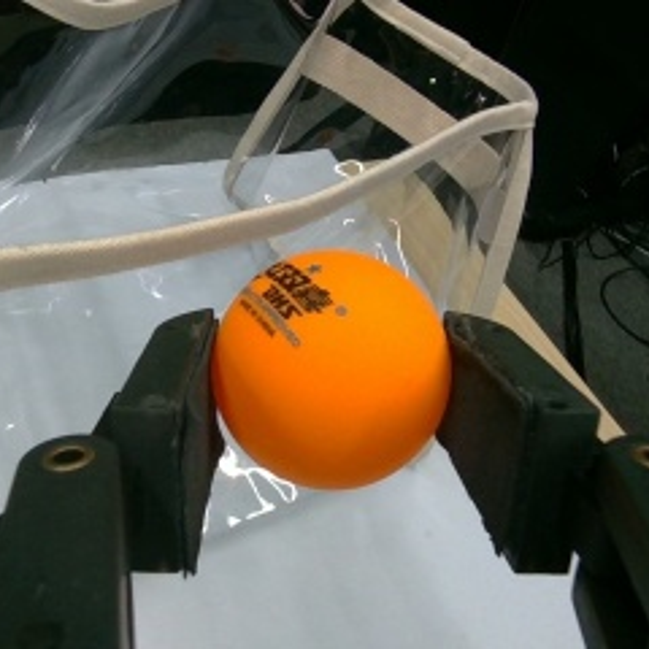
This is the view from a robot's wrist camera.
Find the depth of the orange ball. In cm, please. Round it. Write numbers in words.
seven centimetres
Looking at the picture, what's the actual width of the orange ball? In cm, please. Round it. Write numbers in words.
three centimetres
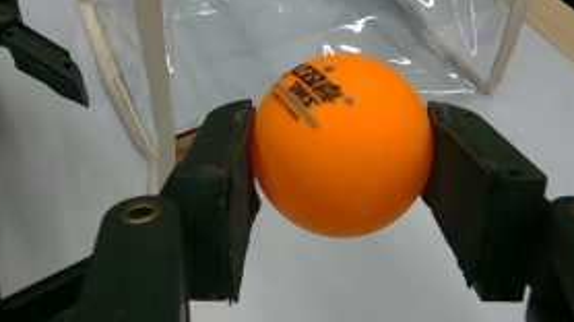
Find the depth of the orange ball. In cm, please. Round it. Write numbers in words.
seven centimetres
